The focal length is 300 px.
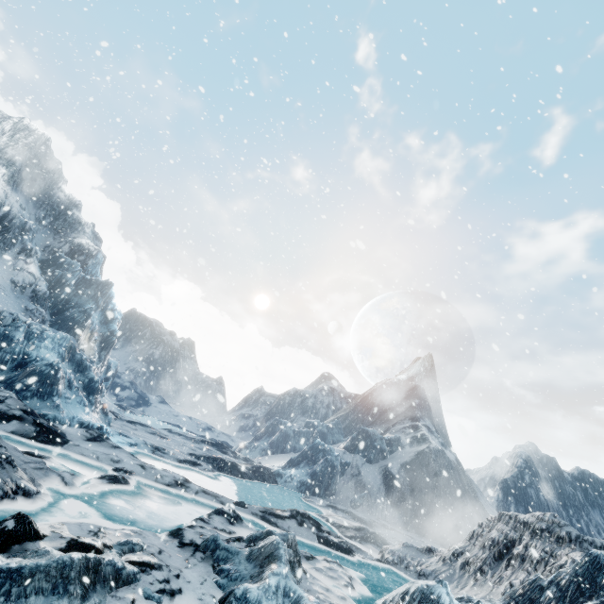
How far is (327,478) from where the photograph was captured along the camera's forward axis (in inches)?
1422

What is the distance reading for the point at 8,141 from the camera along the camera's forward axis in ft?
121

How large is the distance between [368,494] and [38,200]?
56.1m

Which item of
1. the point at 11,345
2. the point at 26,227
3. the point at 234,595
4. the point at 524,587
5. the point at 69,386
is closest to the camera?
the point at 234,595

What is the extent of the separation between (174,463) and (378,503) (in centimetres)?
2483

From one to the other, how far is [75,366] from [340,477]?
31.5 m

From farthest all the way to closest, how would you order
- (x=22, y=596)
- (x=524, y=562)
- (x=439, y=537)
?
(x=439, y=537)
(x=524, y=562)
(x=22, y=596)

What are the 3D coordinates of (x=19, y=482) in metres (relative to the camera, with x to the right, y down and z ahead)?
(-7.78, 4.97, 8.31)

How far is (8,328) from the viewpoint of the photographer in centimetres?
2014

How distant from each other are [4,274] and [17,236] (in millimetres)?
6141

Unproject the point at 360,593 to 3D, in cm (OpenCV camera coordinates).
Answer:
(213, 1069, 1109)

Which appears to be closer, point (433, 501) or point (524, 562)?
point (524, 562)

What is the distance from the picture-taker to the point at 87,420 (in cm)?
1948

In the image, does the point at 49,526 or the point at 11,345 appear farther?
the point at 11,345

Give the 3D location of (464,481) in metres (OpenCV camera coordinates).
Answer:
(21.93, 24.22, 40.69)

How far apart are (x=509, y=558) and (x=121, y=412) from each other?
3807 cm

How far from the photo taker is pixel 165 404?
72.0 meters

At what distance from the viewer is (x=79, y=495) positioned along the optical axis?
9.96m

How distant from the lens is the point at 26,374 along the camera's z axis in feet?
61.5

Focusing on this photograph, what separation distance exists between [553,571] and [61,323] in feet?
142

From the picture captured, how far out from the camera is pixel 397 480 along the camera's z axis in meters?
37.6

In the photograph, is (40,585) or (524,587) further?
(524,587)

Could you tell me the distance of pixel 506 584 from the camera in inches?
549
